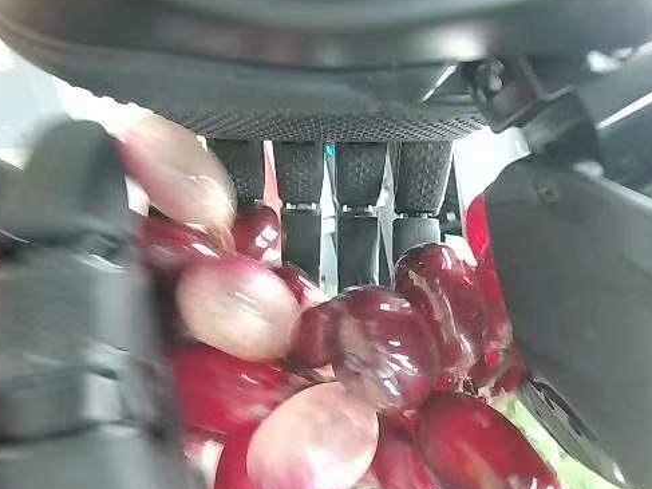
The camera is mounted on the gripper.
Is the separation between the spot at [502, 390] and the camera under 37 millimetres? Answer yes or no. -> no
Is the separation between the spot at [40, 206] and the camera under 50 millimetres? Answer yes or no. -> no
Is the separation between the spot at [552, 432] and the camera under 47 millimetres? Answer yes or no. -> no
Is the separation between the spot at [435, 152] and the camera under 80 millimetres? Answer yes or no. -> no
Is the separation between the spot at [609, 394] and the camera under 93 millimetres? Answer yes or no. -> yes
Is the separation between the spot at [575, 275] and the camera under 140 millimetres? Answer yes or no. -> yes
